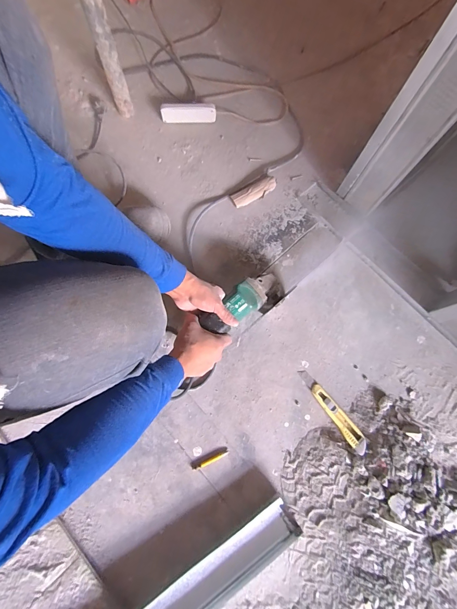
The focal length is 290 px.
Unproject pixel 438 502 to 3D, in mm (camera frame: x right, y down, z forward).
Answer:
(409, 387, 569)

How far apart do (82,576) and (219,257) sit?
26.77 inches

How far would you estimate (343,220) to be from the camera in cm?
73.1

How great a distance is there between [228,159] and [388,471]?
81.1 centimetres

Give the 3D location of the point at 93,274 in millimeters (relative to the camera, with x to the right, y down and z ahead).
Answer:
(-168, -38, 361)

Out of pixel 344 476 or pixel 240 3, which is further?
pixel 240 3

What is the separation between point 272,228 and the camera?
0.728 m

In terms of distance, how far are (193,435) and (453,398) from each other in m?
0.568

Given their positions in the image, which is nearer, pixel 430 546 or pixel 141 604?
pixel 141 604

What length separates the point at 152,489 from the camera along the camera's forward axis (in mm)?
582

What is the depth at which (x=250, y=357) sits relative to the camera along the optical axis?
65.5cm

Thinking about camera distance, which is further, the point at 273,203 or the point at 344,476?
the point at 273,203

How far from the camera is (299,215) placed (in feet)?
2.418

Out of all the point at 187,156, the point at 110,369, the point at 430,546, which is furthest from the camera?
the point at 187,156

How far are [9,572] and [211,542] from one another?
37.0 cm

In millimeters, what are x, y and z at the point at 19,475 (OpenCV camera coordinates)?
(-196, 160, 272)

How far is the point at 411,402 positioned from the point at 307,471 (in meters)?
0.271

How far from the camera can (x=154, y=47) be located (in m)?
0.862

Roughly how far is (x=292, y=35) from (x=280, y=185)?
1.765 ft

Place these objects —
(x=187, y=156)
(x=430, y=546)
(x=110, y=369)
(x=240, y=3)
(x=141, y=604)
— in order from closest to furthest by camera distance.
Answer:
(x=110, y=369) → (x=141, y=604) → (x=430, y=546) → (x=187, y=156) → (x=240, y=3)

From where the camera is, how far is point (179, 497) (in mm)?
578

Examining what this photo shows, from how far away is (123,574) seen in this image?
53.5 centimetres

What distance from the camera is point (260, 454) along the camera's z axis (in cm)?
60.4
